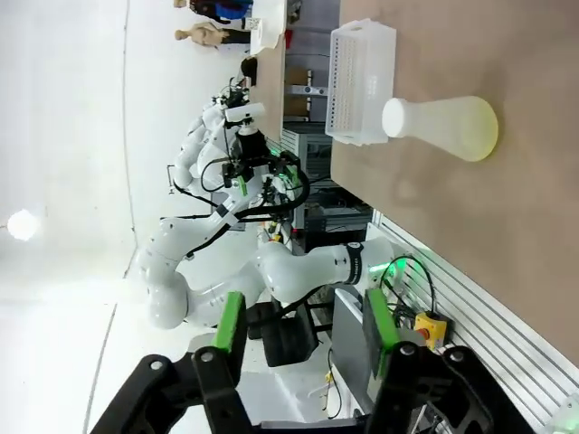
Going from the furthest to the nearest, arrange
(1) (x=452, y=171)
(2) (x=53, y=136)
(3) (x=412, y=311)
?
(2) (x=53, y=136)
(3) (x=412, y=311)
(1) (x=452, y=171)

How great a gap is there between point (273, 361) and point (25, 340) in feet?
8.885

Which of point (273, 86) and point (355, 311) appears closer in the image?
point (355, 311)

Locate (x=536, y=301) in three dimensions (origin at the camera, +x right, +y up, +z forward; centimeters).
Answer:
(33.8, -11.2, 35.1)

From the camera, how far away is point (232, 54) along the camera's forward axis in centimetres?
407.4

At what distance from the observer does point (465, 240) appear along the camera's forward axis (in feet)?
1.633

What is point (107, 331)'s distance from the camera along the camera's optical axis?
10.080 feet

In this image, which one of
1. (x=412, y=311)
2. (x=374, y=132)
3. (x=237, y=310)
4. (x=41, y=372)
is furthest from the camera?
(x=41, y=372)

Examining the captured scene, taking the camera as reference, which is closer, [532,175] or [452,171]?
[532,175]

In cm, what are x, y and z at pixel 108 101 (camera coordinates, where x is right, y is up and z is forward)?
(-244.2, 157.8, 371.0)

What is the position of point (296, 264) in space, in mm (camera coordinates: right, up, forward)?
(13, -115, 842)

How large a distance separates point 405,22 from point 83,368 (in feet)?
11.439

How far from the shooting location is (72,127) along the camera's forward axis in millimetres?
3632

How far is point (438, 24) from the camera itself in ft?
1.600

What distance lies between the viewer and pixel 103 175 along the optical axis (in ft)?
13.384

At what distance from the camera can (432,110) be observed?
0.382 meters

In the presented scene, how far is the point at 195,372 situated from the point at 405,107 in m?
0.384

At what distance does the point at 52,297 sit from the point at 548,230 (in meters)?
4.582

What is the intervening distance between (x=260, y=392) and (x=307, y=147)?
1364mm

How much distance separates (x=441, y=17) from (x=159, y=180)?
14.982 ft

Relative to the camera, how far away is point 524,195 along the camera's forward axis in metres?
0.374

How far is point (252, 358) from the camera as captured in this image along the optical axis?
3.146 metres

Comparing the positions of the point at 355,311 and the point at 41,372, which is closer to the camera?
the point at 355,311
